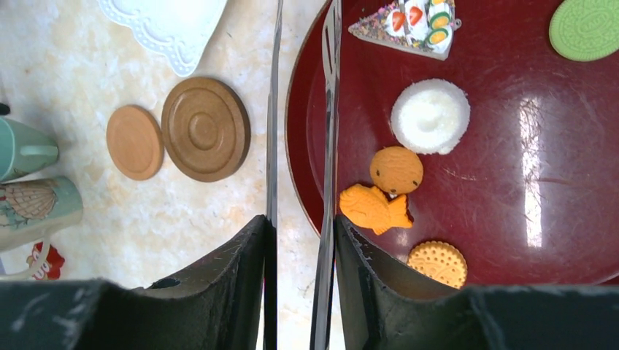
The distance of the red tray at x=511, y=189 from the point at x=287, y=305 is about 0.248 metres.
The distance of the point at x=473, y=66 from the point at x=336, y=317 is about 0.263 metres.
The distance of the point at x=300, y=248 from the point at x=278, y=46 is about 0.197 metres.
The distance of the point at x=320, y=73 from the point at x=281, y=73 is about 0.041 metres.
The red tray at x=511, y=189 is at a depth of 0.239 metres.
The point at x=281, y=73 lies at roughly 0.293 metres from the camera.
